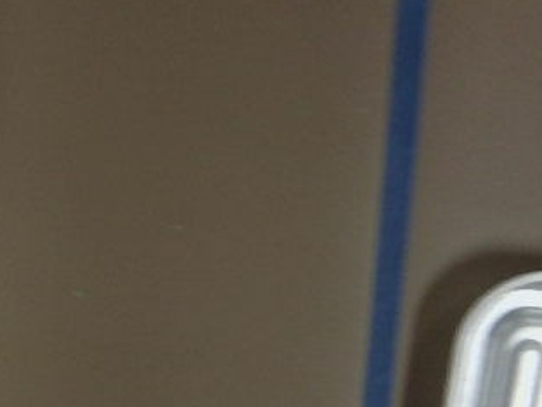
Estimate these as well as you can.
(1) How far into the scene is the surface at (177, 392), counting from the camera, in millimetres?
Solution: 267 mm
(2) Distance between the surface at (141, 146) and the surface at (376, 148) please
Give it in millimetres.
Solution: 74 mm
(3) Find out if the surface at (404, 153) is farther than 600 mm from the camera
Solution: no
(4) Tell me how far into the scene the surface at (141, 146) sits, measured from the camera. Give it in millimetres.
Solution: 253 mm
